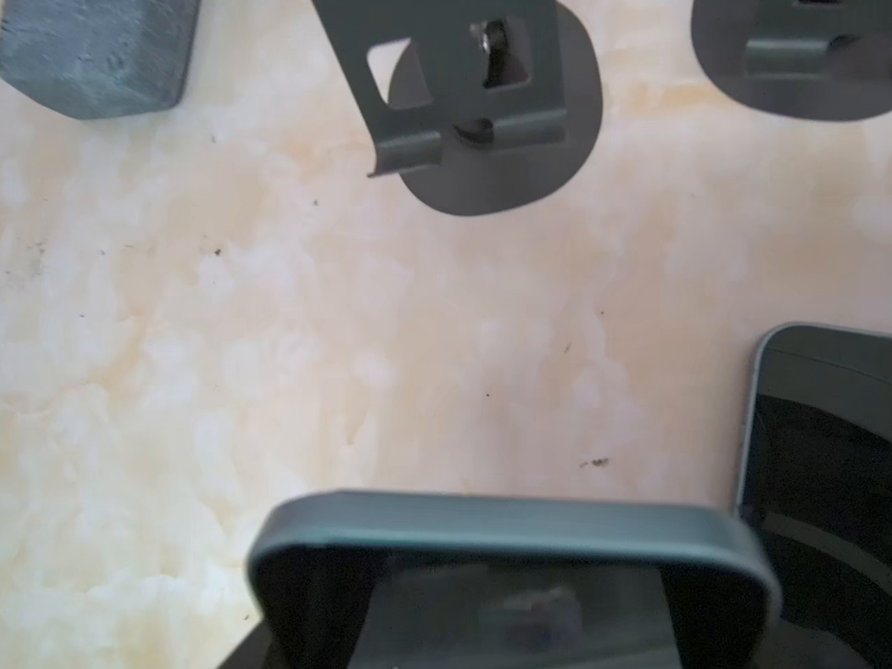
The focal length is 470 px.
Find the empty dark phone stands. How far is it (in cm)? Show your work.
Location: (450, 3)
Opposite edges: (347, 79), (562, 5)
Apparent size = √((562 - 347)² + (79 - 5)²) = 227 px
Actual size ≈ 5.7 cm
Distance from the camera = focal length · actual size / apparent size = 470 · 5.7 / 227 = 11.8 cm
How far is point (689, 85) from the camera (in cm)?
16.5
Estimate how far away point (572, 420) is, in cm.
15.7
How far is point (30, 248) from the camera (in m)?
0.217
